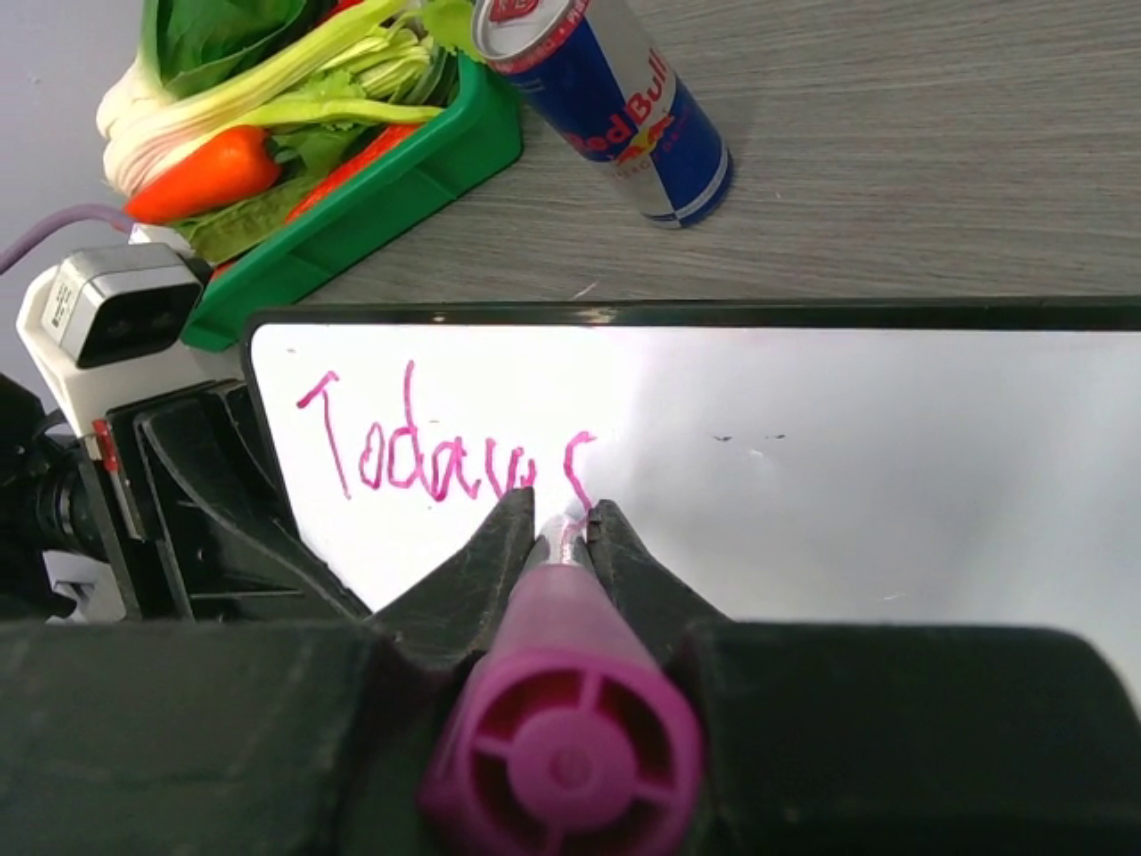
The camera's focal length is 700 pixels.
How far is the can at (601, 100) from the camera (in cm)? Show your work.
Physical size ≈ 4.8 cm
Opposite edges: (564, 138), (654, 47)
Size in pixels = √((654 - 564)² + (138 - 47)²) = 128 px
Distance from the camera = focal length · physical size / size in pixels = 700 · 4.8 / 128 = 26.2 cm
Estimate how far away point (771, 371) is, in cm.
15.4
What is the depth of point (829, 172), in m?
0.308
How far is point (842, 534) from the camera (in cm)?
15.8
